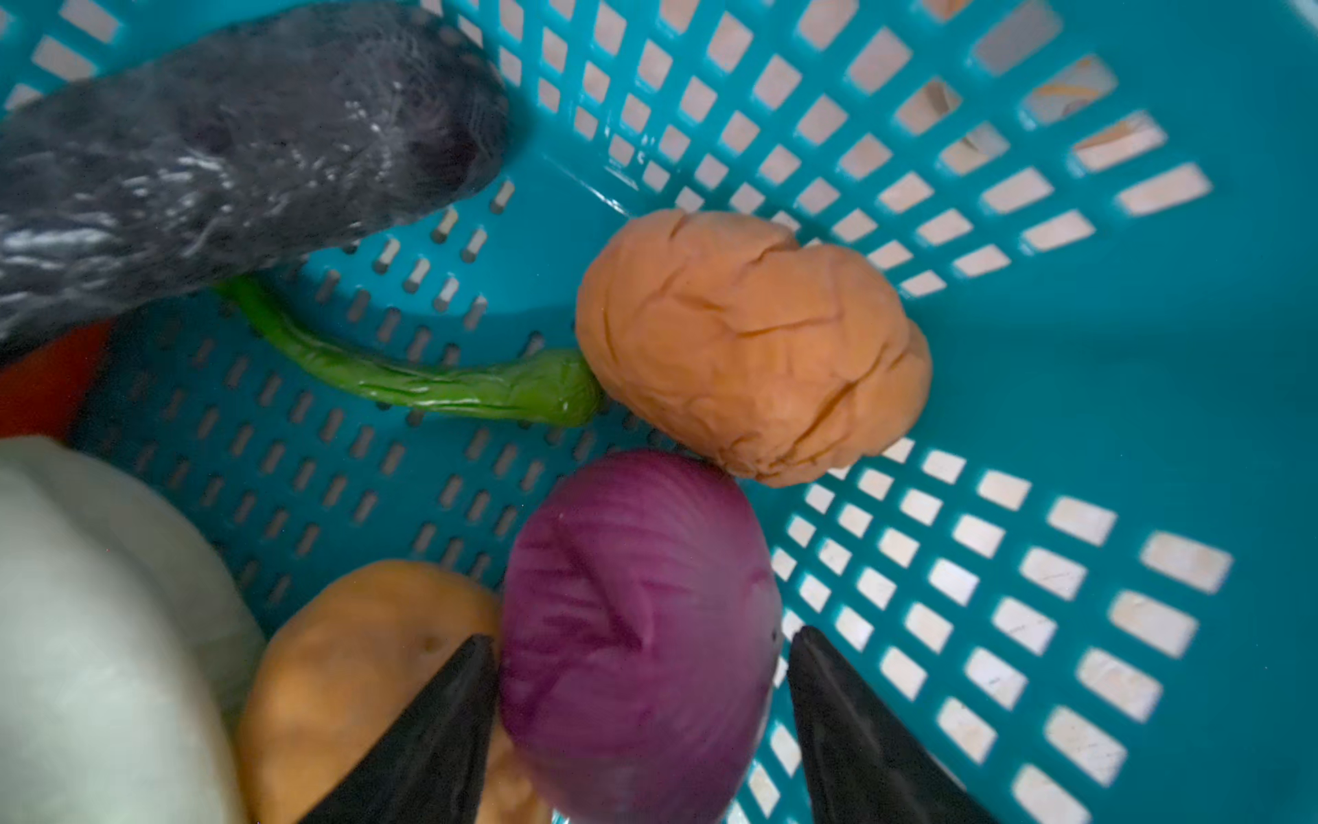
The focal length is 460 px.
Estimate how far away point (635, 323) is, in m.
0.090
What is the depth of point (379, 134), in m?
0.093
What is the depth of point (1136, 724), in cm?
7.3
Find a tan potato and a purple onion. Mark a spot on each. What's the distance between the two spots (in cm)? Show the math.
Tan potato: pixel (749, 342), depth ≈ 8.7 cm
Purple onion: pixel (636, 627), depth ≈ 7.9 cm
Difference in the image plane ≈ 5.1 cm
Depth difference = 8.7 - 7.9 = 0.8 cm
Total distance = √(difference in the image plane² + depth difference²) = √(5.1² + 0.8²) = 5.2 cm
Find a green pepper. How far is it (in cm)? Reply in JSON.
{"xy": [428, 385], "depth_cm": 11.9}
